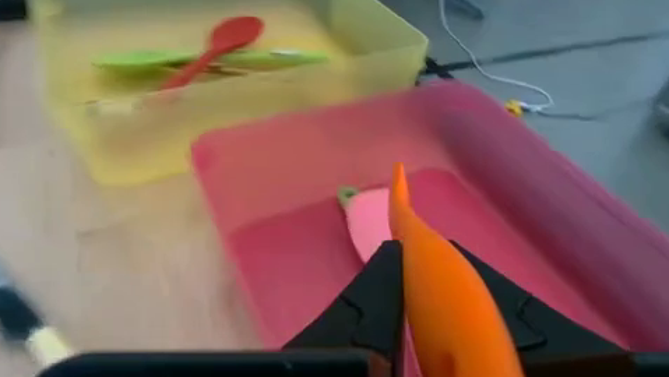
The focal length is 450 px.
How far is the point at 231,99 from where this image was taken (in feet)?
0.949

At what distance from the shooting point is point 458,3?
8.868 ft

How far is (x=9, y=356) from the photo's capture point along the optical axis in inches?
8.50

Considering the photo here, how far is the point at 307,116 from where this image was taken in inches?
9.76

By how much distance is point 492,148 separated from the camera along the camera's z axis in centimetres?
28.4

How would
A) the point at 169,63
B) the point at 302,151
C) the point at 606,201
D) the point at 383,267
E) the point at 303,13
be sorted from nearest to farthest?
the point at 383,267 < the point at 606,201 < the point at 302,151 < the point at 169,63 < the point at 303,13

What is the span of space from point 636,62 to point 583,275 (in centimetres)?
268.1

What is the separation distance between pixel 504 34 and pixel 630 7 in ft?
4.099

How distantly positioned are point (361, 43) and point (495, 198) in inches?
8.11

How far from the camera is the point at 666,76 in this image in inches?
87.91

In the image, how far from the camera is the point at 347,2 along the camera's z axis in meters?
0.427

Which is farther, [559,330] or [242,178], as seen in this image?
[242,178]

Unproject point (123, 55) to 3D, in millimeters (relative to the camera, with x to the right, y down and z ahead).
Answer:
(-170, -109, 378)

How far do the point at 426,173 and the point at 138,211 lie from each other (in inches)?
7.40

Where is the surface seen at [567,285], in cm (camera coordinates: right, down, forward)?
(13.6, 5.7, 25.1)

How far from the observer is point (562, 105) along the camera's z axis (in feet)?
6.391

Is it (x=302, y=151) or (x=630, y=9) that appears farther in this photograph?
(x=630, y=9)

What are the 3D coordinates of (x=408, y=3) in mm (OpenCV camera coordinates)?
(446, -1109, 2642)

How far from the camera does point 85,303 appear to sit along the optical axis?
0.775ft

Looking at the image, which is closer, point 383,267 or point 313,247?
point 383,267

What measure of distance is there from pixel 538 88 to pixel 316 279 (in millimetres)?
2100

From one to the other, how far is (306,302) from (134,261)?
0.098 meters

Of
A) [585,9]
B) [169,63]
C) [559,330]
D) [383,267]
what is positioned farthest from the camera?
[585,9]
